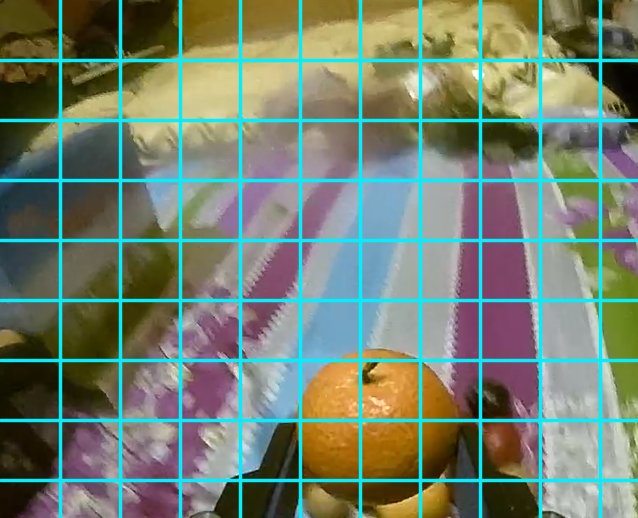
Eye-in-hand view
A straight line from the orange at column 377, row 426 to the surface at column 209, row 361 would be 24 cm long.
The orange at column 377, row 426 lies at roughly 10 cm from the camera.
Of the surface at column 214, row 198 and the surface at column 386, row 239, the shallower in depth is the surface at column 386, row 239.
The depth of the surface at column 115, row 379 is 31 cm.
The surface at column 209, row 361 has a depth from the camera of 32 cm.
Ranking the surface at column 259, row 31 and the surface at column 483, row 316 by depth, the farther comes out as the surface at column 259, row 31.
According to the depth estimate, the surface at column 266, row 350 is 34 cm from the camera.
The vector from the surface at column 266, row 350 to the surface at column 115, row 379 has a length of 12 cm.
